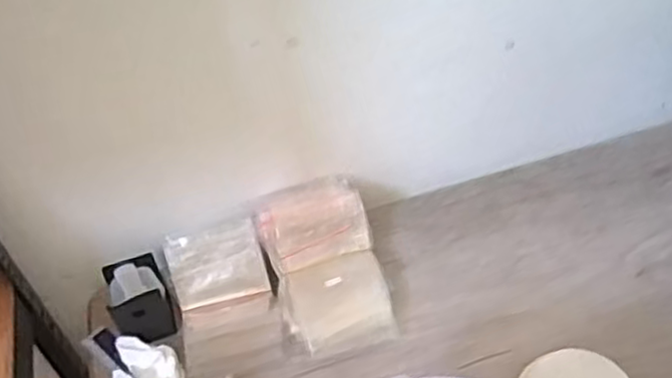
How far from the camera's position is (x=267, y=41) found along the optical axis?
2.286 ft

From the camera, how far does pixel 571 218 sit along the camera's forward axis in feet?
2.824

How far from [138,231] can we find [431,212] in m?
0.356

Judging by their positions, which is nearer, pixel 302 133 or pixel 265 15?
pixel 265 15

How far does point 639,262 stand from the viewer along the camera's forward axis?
0.799 m

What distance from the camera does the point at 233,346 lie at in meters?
0.759

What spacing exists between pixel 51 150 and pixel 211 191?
0.172 meters

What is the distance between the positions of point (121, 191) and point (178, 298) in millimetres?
136

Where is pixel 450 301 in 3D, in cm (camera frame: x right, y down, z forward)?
(13.4, 13.0, 80.6)

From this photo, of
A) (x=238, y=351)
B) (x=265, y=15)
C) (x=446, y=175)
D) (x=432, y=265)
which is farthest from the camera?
(x=446, y=175)

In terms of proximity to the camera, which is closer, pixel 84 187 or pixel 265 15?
pixel 265 15

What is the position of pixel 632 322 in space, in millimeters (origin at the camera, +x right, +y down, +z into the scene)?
(327, 147, 749)

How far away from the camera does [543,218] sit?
86.6 cm

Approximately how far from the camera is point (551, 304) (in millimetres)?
783

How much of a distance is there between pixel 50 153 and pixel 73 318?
0.644ft

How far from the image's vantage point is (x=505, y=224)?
870 mm

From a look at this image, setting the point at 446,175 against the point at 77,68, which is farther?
the point at 446,175

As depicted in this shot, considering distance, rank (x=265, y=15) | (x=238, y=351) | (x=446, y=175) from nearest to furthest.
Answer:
(x=265, y=15), (x=238, y=351), (x=446, y=175)

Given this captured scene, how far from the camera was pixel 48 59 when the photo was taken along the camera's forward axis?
74.9cm

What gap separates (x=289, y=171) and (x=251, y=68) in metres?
0.147

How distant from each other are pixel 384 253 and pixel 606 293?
26.3cm

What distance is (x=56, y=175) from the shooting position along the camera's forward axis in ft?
2.561

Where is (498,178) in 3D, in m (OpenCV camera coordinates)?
(0.220, -0.013, 0.922)
